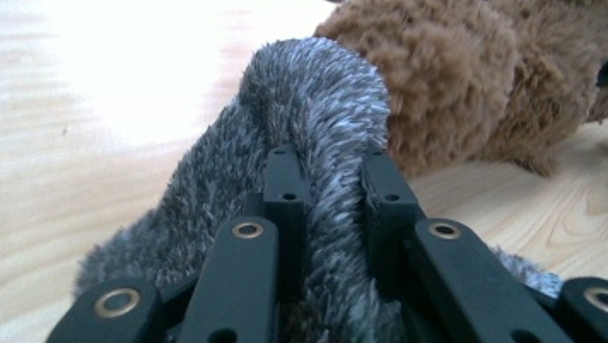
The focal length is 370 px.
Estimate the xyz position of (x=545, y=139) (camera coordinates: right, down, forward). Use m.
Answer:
(0.197, -0.026, 0.302)

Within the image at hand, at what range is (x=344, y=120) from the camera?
102mm

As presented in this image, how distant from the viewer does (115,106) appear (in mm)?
257

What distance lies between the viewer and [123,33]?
1.079 feet

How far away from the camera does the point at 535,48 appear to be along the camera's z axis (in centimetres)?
27.3

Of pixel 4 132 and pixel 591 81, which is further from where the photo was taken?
pixel 591 81

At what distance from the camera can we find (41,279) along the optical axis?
6.47 inches

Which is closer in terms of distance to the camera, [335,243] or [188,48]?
[335,243]

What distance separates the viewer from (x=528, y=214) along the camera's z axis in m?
0.281

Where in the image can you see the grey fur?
(315, 111)

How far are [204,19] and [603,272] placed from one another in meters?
0.407

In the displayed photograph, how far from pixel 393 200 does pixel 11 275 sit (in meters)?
0.175

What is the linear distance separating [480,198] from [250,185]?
22.0 centimetres

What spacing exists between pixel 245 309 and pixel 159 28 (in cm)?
35.8

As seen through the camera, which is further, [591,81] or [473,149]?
[591,81]

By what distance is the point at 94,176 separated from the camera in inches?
8.30

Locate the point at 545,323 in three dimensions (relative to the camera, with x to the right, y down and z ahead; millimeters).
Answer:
(34, 21, 51)

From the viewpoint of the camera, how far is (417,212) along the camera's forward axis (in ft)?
0.265

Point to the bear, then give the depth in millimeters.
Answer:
[484, 70], 209 millimeters
